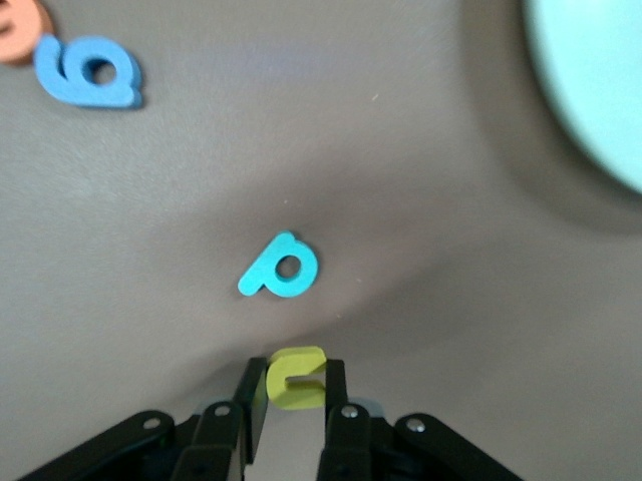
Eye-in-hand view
Q1. Is the camera more than 16 inches away from point column 534, row 92?
A1. No.

Q2. Is the camera more than 5 inches away from point column 349, row 249?
A2. Yes.

Q3. Is the camera more than 3 inches away from point column 186, row 243?
A3. Yes.

Q4. Is the camera more than 10 inches away from point column 367, row 215?
A4. No.

Q5. Is the camera more than 9.6 inches away from point column 211, row 72?
A5. No.

Q6. Is the camera more than 2.6 inches away from point column 208, row 178?
A6. Yes.

